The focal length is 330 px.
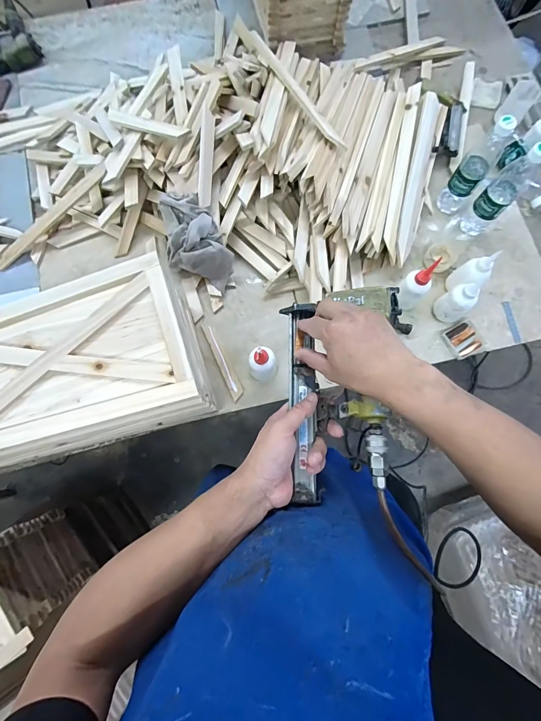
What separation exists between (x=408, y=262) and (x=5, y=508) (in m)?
1.690

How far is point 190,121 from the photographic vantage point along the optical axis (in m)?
0.704

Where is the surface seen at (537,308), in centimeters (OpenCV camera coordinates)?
(61.2, -11.8, 76.0)

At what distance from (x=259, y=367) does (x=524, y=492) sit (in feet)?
1.497

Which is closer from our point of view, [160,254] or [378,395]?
[378,395]

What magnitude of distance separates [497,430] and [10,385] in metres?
0.651

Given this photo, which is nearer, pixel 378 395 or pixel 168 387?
pixel 378 395

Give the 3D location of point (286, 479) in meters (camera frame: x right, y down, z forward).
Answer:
(0.019, 0.135, 0.375)

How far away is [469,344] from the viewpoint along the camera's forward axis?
29.21 inches

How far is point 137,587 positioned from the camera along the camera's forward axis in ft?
1.071

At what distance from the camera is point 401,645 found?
0.711 feet

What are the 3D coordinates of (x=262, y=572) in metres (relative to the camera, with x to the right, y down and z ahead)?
(-0.007, 0.193, 0.302)

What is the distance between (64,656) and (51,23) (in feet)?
4.606

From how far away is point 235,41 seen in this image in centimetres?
89.9

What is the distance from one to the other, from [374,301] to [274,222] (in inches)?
16.65

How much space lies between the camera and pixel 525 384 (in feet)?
4.519

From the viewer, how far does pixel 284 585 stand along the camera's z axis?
0.279m

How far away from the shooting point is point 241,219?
77.0 cm

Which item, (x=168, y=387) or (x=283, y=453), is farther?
(x=168, y=387)

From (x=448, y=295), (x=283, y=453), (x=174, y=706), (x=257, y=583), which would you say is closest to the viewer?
(x=174, y=706)

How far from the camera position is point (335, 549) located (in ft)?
1.031

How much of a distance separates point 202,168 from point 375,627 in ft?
2.567

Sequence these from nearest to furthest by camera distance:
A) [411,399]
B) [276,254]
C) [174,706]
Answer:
[174,706] < [411,399] < [276,254]
